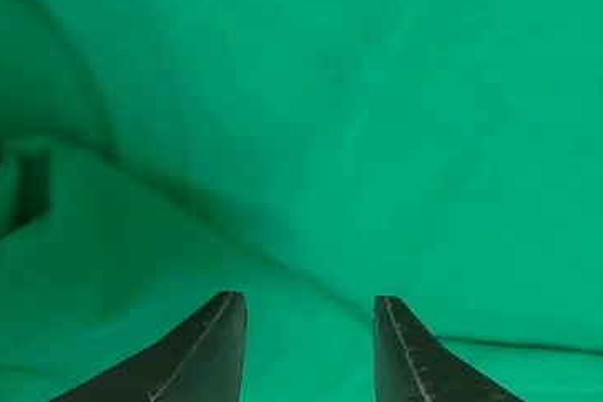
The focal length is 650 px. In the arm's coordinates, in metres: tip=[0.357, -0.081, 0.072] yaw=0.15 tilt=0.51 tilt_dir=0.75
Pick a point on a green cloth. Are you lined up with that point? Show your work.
Green cloth: pixel (529, 83)
Going straight down, the gripper lands at: (231, 192)
Offset right in the picture ~ 0.101 m
Offset up in the picture ~ 0.018 m
Picture right, in the arm's axes = (cos(yaw), sin(yaw)) = (cos(0.15), sin(0.15)) = (0.989, 0.149)
Picture up, in the arm's axes = (-sin(yaw), cos(yaw)) = (-0.149, 0.989)
Move = offset right * picture right + offset up * picture up = 0.101 * (0.989, 0.149) + 0.018 * (-0.149, 0.989) = (0.097, 0.033) m
New position = tip + move = (0.357, -0.081) + (0.097, 0.033) = (0.454, -0.048) m
Distance to move = sqrt(0.097**2 + 0.033**2) = 0.102 m
Lined up (within 0.02 m)? 0.102 >= 0.02, so no
